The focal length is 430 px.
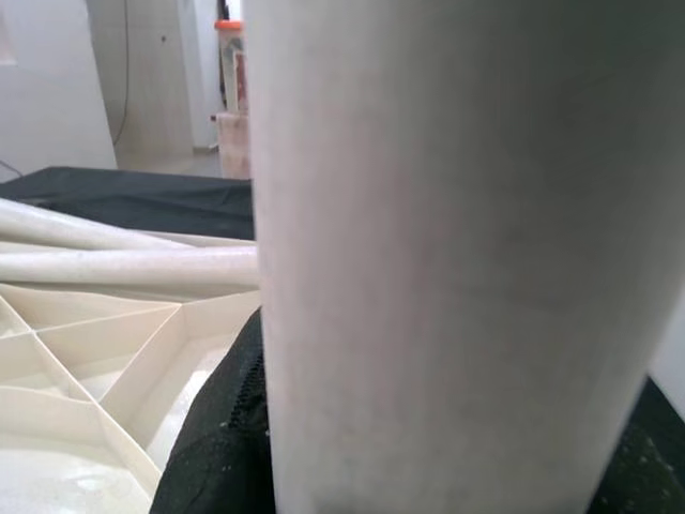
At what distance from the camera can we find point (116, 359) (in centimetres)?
28.7

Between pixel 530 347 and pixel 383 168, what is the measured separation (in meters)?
0.028

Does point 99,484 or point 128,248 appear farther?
point 128,248

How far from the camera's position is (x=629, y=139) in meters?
0.048

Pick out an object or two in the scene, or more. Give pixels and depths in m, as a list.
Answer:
- leg (427,257): 0.052 m

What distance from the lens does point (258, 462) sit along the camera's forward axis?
66mm

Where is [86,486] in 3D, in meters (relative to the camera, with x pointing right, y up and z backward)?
(-0.123, -0.112, -0.214)

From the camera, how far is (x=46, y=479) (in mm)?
215

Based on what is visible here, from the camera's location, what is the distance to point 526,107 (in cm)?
4.7

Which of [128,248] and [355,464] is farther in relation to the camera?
[128,248]

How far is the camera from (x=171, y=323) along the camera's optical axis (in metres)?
0.309

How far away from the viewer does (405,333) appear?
56 millimetres

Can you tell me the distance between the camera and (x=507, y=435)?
0.061 meters

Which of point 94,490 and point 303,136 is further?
point 94,490

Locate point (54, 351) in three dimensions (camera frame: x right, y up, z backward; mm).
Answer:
(-182, -62, -282)

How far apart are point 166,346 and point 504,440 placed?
0.902 feet

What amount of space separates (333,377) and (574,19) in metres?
0.051

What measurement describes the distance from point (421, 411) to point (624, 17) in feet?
0.168
